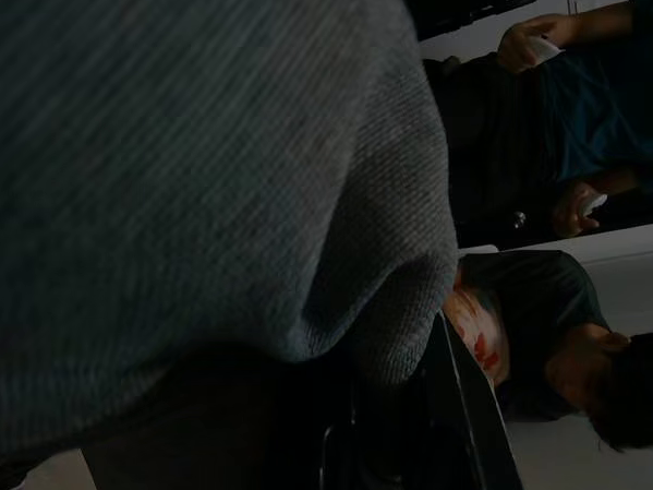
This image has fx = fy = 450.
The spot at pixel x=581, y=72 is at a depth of thirty-nine inches.
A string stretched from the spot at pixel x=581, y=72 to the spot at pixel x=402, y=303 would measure forty-five inches.
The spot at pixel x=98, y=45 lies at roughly two inches from the camera.
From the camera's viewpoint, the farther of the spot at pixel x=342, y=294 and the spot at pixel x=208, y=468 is the spot at pixel x=208, y=468.
